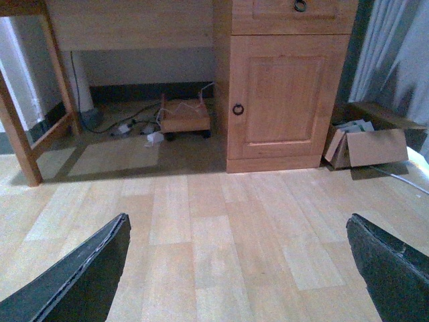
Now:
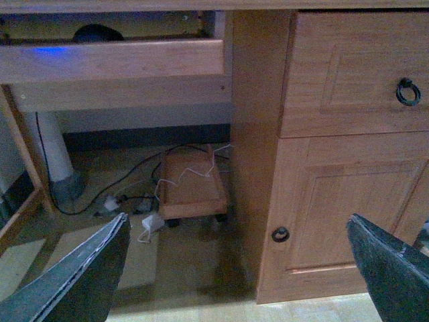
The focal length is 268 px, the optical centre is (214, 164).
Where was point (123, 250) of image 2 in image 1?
on the gripper
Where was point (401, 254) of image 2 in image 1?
on the gripper
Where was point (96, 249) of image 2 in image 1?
on the gripper
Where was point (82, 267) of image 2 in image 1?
on the gripper
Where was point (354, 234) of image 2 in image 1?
on the gripper
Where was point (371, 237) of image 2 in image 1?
on the gripper
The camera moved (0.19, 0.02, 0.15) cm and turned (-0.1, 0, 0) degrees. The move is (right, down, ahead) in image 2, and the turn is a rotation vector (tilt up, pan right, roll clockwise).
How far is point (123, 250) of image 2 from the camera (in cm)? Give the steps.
Same point in image 1: it moves with the camera, so can't triangulate
Depth by eye ≈ 9.4 cm
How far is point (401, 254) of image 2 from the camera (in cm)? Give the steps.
Same point in image 1: it moves with the camera, so can't triangulate
Depth by eye ≈ 7.6 cm
